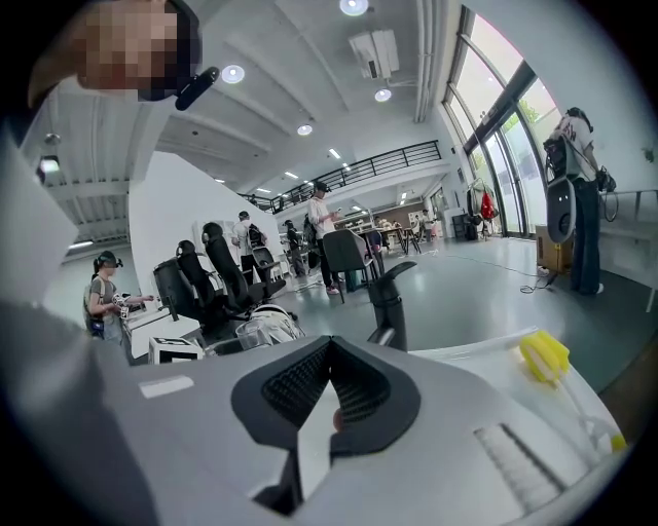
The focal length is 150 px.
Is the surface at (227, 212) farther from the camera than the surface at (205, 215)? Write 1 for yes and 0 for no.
1
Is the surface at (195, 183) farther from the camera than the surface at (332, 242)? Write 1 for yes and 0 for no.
1
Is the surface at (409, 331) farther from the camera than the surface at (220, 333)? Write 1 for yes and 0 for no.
0
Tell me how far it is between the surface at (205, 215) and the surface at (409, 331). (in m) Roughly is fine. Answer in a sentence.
The actual distance between the surface at (205, 215) and the surface at (409, 331) is close to 4.2 m.
